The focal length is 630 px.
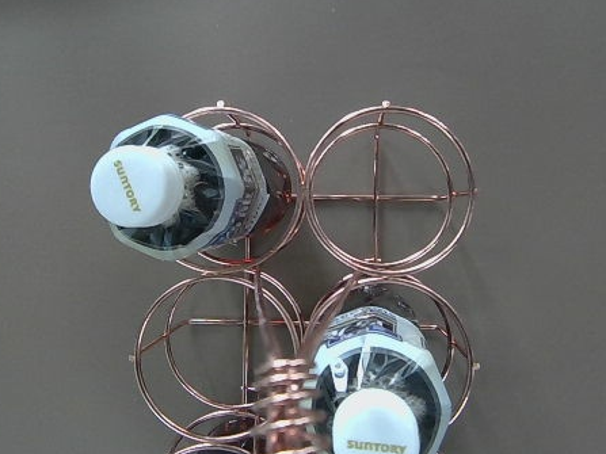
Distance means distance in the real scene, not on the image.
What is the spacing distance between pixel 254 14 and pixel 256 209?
0.189m

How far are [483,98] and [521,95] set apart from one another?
2.5 centimetres

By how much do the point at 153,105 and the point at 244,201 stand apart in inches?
7.80

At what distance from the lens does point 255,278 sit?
1.381ft

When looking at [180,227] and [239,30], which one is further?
[239,30]

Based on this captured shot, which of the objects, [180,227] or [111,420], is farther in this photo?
[111,420]

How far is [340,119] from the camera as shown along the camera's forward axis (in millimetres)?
437

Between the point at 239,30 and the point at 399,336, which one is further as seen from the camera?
the point at 239,30

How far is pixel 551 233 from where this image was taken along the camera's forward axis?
43.1 centimetres

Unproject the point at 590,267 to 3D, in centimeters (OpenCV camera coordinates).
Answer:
(19.2, 2.7, 42.9)

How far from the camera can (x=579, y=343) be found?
0.430 metres

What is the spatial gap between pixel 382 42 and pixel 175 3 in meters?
0.151

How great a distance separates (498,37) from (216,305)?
0.883 feet

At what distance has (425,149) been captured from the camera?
435 millimetres

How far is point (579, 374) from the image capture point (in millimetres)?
430

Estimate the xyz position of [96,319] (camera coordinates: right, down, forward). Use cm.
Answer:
(-14.7, 6.6, 44.9)

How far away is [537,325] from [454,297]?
57 mm

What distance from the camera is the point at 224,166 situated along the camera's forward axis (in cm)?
26.2

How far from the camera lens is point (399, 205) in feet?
1.431

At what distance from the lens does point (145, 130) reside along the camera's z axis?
0.862ft

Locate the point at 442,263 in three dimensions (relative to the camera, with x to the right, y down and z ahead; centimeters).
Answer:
(9.5, 2.5, 43.5)
